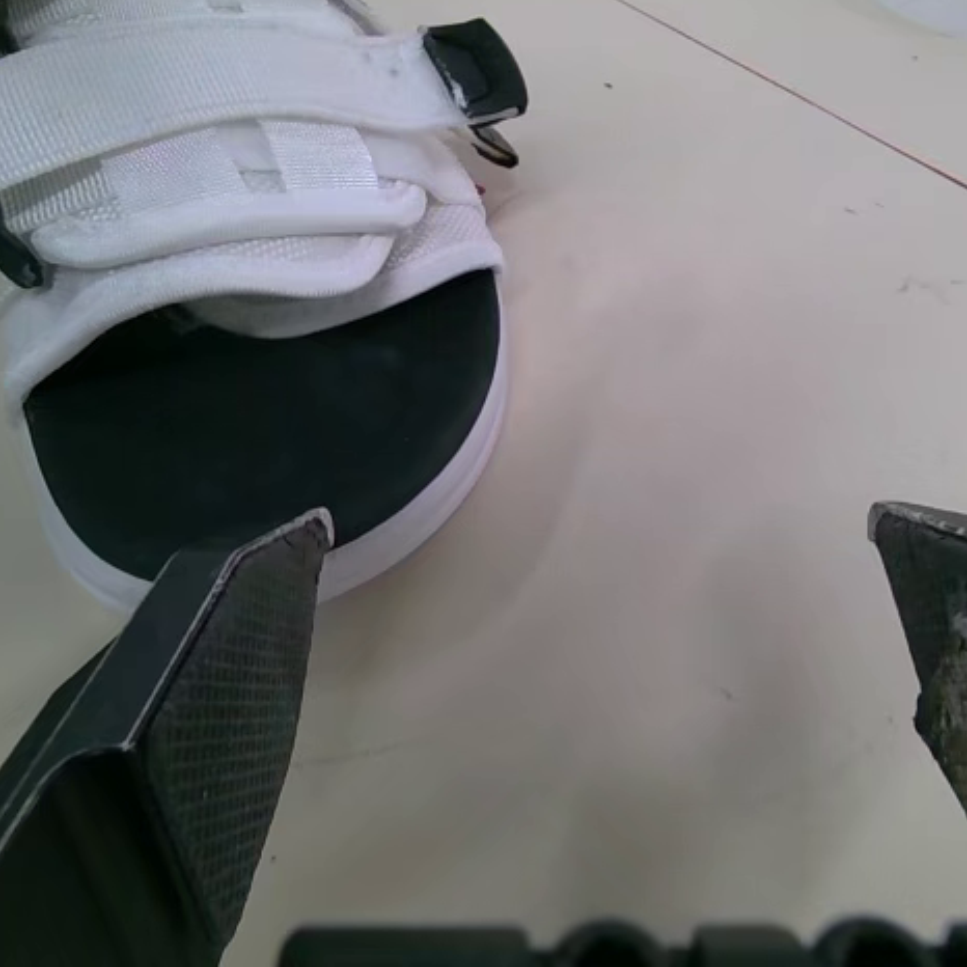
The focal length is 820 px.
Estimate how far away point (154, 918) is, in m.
0.064
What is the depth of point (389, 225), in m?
0.162
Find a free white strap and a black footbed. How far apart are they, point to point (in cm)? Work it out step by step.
Free white strap: pixel (48, 106), depth ≈ 14.1 cm
Black footbed: pixel (183, 432), depth ≈ 15.0 cm
Gap in the image plane ≈ 6.0 cm
Depth gap = 15.0 - 14.1 = 0.9 cm
Distance = √(gap in the image plane² + depth gap²) = √(6.0² + 0.9²) = 6.1 cm
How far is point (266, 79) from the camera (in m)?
0.154
